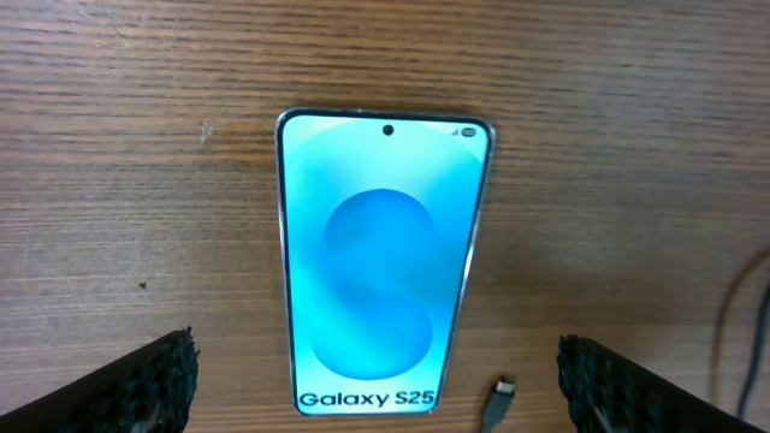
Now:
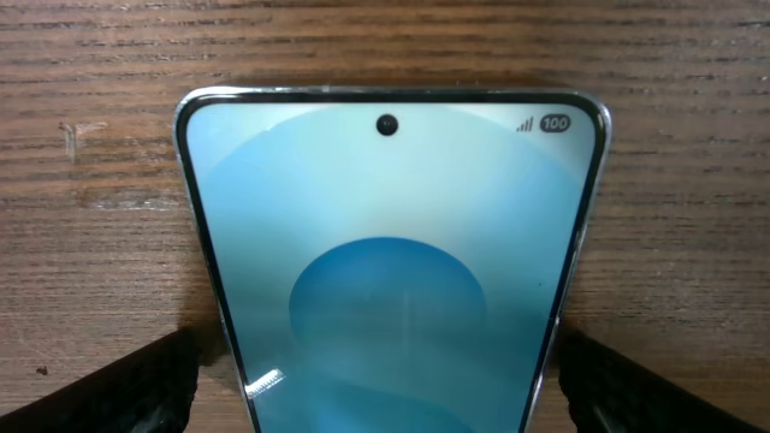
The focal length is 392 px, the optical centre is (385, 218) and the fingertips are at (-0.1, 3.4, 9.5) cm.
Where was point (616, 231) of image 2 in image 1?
[504, 192]
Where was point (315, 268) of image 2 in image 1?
[344, 205]
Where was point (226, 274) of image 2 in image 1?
[290, 211]
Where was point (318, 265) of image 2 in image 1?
[345, 203]
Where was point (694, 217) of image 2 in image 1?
[543, 185]
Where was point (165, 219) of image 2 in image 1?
[250, 179]
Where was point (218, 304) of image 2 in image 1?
[280, 229]
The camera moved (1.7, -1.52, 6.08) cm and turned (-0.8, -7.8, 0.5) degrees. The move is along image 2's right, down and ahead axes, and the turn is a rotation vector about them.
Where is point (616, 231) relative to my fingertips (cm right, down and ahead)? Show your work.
Match in image 1: (504, 192)
Lens distortion: small
Corrected for the turn = (504, 192) rotated by (0.8, 7.8, -0.5) degrees = (565, 184)
Parallax in x = 565 - 616 = -51 px
Pixels from centre = 565 - 385 = 180 px
Depth = (focal length · move right - pixels from centre · move ahead) / parallax = (392 · 1.7 - 180 · 6.08) / (-51) = (666.4 - 1094.4) / (-51) = -428 / (-51) = 8.4 cm
Right of the camera = (x - centre x) · depth / focal length = (616 - 385) · 8.4 / 392 = 5.0 cm
Down from the camera = (y - centre y) · depth / focal length = (231 - 218) · 8.4 / 392 = 0.3 cm
From the fingertips = (right, down, depth) - fingertips = (5.0, 0.3, 8.4) - (-0.1, 3.4, 9.5) = (5.1, -3.1, -1.1) cm
Between the fingers? no
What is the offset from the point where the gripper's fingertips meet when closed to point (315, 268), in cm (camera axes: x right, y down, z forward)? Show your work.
Match in image 1: (344, 205)
Lens distortion: small
Corrected for the turn = (344, 205) rotated by (0.8, 7.8, -0.5) degrees = (397, 200)
Parallax in x = 397 - 315 = 82 px
Pixels from centre = 397 - 385 = 12 px
Depth = (focal length · move right - pixels from centre · move ahead) / parallax = (392 · 1.7 - 12 · 6.08) / 82 = (666.4 - 72.96) / 82 = 593.44 / 82 = 7.2 cm
Right of the camera = (x - centre x) · depth / focal length = (315 - 385) · 7.2 / 392 = -1.3 cm
Down from the camera = (y - centre y) · depth / focal length = (268 - 218) · 7.2 / 392 = 0.9 cm
From the fingertips = (right, down, depth) - fingertips = (-1.3, 0.9, 7.2) - (-0.1, 3.4, 9.5) = (-1.2, -2.5, -2.3) cm
Between the fingers? no
